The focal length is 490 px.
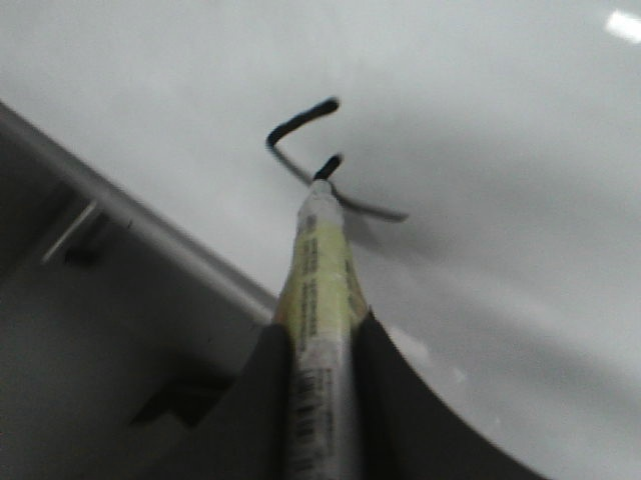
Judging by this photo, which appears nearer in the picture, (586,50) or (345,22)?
(586,50)

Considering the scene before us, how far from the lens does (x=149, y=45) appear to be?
0.19m

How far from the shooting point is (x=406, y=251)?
165 mm

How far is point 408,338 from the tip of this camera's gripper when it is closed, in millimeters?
71

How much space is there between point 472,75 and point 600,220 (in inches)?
1.97

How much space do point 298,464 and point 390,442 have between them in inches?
0.84

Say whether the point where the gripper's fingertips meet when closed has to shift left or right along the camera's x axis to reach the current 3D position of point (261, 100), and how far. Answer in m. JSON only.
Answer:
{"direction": "left", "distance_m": 0.023}

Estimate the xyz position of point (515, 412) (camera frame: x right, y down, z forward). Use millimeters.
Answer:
(65, 62, 168)

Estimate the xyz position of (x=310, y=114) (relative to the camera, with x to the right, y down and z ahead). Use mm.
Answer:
(-5, -38, 164)

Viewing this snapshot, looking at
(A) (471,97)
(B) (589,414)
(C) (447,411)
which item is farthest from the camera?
(B) (589,414)

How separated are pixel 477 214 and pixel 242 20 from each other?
3.88 inches

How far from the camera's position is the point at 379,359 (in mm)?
94

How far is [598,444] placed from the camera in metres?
0.15

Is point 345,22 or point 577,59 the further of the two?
point 345,22

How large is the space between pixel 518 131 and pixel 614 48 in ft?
0.09

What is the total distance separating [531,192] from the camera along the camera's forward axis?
13.4cm

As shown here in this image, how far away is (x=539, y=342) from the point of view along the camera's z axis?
0.15 metres

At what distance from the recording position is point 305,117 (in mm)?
165

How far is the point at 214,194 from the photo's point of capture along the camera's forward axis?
8.12 inches

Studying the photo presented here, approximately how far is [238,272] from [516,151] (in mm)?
132

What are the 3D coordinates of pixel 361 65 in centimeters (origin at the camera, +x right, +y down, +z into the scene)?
(1.1, -4.9, 14.7)

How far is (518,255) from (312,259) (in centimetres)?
6.1

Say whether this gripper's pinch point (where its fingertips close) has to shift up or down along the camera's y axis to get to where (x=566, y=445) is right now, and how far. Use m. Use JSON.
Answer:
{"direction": "down", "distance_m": 0.039}

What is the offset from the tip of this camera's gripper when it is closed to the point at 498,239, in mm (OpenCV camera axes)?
(51, -29, 28)

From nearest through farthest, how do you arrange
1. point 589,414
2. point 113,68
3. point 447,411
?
1. point 447,411
2. point 589,414
3. point 113,68

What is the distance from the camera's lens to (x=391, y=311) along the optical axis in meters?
0.18

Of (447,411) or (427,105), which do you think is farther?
(427,105)
